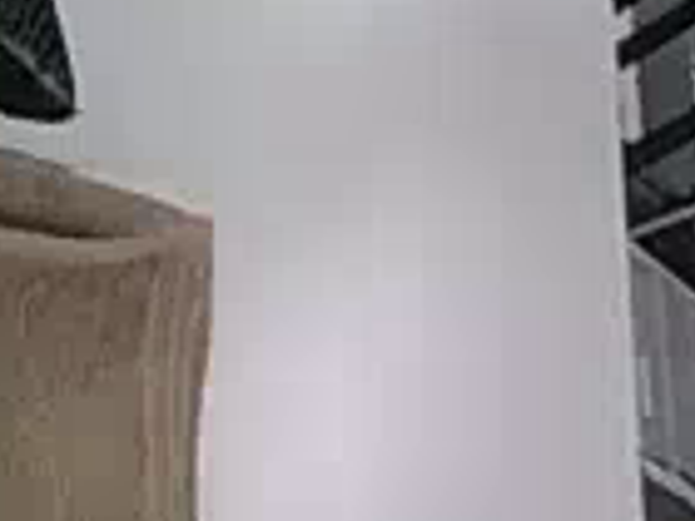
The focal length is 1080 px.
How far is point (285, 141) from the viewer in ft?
1.505

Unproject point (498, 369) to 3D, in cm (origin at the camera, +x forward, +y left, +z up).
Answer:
(48.9, -7.0, -5.0)

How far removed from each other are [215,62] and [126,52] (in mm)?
42

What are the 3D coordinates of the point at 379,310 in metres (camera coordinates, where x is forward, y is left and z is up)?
(0.452, -0.014, -0.021)

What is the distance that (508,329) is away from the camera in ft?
1.669

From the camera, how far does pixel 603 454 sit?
1.708 feet

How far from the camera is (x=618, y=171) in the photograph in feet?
2.147

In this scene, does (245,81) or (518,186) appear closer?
(245,81)

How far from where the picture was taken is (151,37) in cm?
43.1

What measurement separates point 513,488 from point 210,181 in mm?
183

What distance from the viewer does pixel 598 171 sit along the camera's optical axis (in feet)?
2.092

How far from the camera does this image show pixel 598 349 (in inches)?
21.89

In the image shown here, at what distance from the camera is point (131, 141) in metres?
0.402

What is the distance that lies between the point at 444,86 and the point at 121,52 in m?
0.194

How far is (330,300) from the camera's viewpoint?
1.423ft

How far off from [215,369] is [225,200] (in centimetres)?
7.2

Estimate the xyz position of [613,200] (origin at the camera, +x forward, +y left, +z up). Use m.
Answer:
(0.635, -0.159, 0.036)

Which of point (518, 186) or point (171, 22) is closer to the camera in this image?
point (171, 22)

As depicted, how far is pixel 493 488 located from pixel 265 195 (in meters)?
0.155

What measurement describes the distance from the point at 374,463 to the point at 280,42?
0.624 feet
